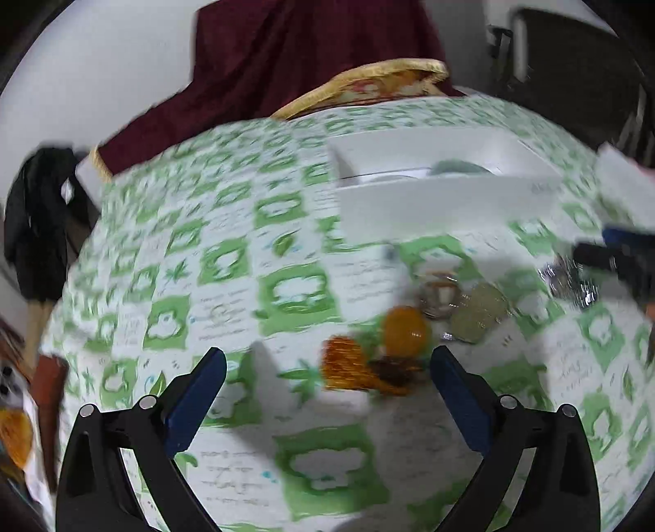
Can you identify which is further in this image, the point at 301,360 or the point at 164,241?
the point at 164,241

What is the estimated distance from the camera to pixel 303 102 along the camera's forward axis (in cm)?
37.5

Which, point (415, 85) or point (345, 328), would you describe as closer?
point (345, 328)

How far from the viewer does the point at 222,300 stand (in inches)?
6.01

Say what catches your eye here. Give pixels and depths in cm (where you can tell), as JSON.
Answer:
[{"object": "amber oval stone", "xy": [405, 332], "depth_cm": 11.7}, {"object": "pale flat pendant", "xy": [479, 313], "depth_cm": 12.0}, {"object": "silvery chain", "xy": [567, 280]}]

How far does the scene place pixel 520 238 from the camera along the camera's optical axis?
0.477 feet

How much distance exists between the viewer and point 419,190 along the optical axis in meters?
0.14

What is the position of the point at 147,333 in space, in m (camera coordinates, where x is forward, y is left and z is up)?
(0.145, 0.130, -0.040)

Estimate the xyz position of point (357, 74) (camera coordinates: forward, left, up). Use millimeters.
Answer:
(347, -53, 371)

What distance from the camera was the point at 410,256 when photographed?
0.15 m

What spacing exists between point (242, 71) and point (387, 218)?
375 millimetres

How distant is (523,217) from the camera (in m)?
0.15

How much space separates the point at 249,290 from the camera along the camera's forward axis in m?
0.15

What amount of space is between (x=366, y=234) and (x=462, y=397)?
0.11 meters

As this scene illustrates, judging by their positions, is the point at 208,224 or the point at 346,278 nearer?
the point at 346,278

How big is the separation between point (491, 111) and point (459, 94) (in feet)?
0.41

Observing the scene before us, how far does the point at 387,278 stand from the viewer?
145 mm

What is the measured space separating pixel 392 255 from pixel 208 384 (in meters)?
0.13
